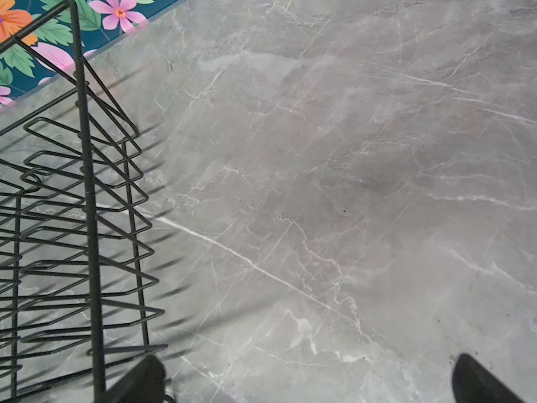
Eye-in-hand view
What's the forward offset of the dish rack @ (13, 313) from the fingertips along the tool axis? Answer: 162 millimeters
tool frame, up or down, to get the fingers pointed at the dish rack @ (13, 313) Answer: down
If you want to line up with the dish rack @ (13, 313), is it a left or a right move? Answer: left
